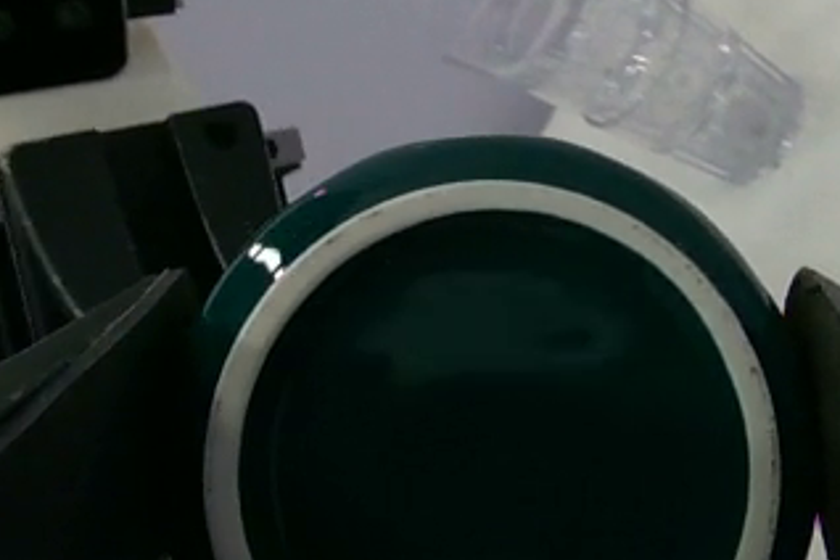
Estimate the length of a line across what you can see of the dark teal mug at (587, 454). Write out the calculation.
True size ≈ 7.1 cm
Endpoints: (196, 454), (812, 454)
Size in pixels = 812 − 196 = 616 px
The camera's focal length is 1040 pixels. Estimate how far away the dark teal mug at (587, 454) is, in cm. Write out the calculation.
Distance = focal length × true size / size in pixels = 1040 × 7.1 / 616 = 12.0 cm
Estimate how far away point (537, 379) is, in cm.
11.9
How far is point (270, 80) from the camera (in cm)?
76.1
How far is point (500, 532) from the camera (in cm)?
11.8
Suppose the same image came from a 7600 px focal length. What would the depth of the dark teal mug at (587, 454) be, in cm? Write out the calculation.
Distance = focal length × true size / size in pixels = 7600 × 7.1 / 616 = 87.6 cm
